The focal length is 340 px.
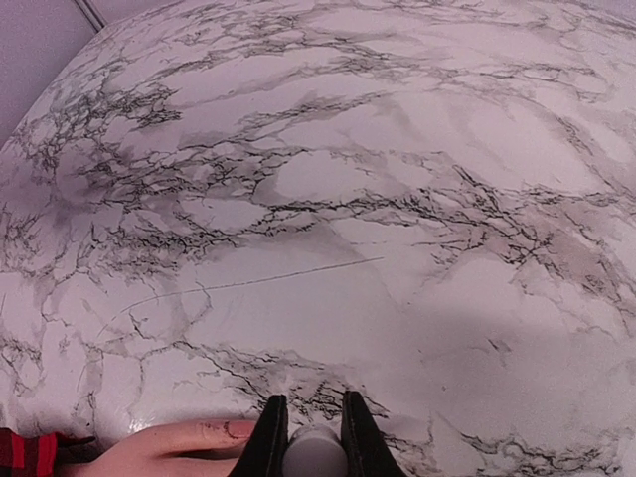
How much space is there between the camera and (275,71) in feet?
1.005

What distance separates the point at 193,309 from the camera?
8.22 inches

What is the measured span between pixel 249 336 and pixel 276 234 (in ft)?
0.219

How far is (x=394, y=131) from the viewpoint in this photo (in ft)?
0.768

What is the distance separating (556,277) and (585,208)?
0.057 metres

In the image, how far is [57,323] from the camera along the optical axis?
23.5 cm

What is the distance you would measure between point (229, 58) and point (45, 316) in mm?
329

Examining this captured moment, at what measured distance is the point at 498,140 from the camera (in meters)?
0.209

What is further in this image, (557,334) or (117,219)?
(117,219)

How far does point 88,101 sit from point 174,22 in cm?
19.5

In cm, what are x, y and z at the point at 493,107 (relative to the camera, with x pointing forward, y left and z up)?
(22.3, -14.0, 9.7)

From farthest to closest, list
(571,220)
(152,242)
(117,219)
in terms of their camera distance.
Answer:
(117,219), (152,242), (571,220)

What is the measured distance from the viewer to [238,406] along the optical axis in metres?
0.173

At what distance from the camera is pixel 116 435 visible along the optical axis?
17.8 centimetres

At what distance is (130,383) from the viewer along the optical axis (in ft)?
0.638

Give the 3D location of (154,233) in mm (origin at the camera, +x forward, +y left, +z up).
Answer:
(248, 121, 2)

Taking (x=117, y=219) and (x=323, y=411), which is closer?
(x=323, y=411)
